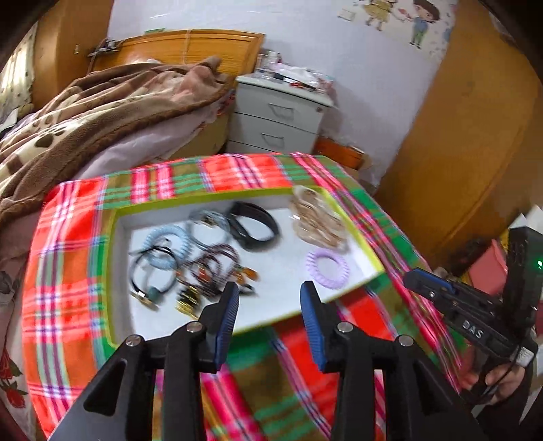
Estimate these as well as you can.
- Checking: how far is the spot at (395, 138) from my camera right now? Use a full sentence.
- The spot at (395, 138) appears at a camera distance of 43.4 in.
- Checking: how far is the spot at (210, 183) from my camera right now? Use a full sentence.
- The spot at (210, 183) appears at a camera distance of 11.2 in.
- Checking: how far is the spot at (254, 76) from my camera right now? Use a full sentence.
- The spot at (254, 76) appears at a camera distance of 28.0 in.
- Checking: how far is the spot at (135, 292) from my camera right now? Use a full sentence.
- The spot at (135, 292) appears at a camera distance of 6.4 in.
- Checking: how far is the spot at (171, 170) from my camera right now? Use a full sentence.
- The spot at (171, 170) appears at a camera distance of 11.2 in.
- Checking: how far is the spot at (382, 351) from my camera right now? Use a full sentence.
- The spot at (382, 351) appears at a camera distance of 2.5 in.
